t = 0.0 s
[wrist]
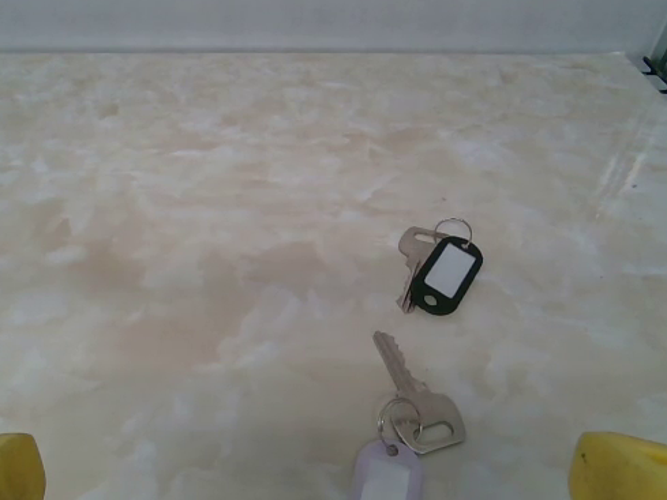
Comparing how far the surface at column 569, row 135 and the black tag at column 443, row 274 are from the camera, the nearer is the black tag at column 443, row 274.
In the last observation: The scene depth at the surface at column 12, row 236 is 10 in.
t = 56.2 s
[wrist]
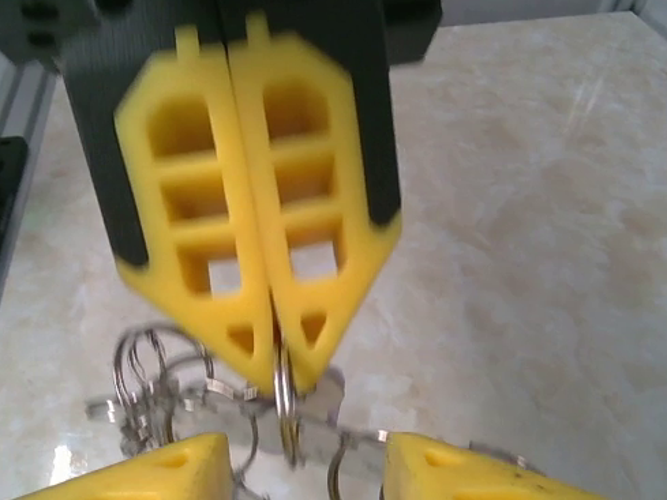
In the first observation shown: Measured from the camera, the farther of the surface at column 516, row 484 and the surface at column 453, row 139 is the surface at column 453, row 139.
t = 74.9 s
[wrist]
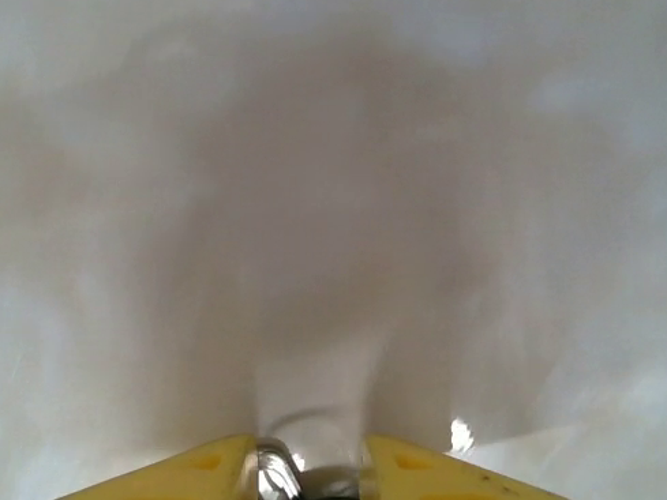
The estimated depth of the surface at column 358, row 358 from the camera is 4 in.
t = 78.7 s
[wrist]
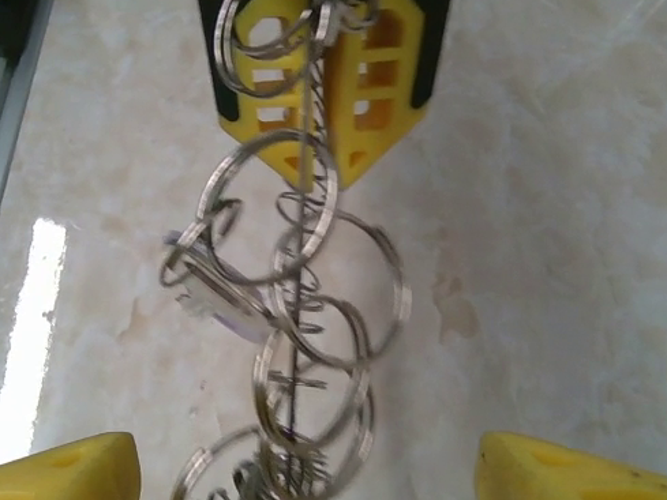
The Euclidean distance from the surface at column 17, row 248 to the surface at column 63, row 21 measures 7 in.
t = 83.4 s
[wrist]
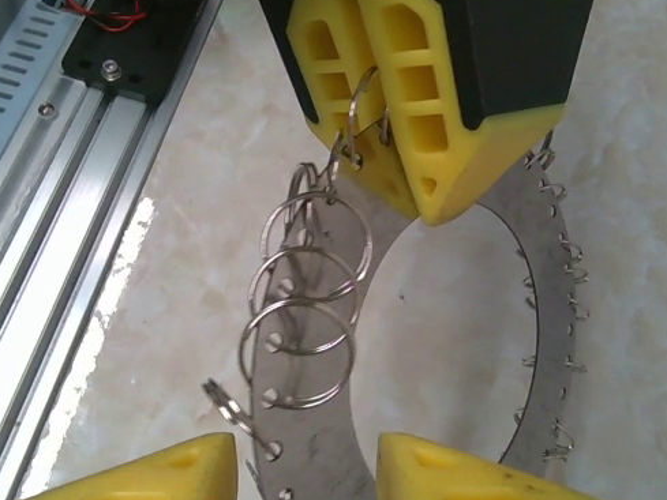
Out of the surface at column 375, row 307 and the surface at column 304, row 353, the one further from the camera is the surface at column 375, row 307.
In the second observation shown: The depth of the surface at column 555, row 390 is 14 in.
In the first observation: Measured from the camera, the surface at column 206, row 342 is 8 in away.
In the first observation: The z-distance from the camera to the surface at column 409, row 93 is 14 in.
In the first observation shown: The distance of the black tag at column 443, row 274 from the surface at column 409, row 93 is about 7 in.
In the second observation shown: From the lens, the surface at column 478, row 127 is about 21 in away.
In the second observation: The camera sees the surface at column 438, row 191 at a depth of 18 in.
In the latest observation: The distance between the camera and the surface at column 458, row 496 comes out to 3 in.
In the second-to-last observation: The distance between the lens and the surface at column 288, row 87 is 5 in.
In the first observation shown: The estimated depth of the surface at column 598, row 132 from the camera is 13 in.
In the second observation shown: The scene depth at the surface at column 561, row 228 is 17 in.
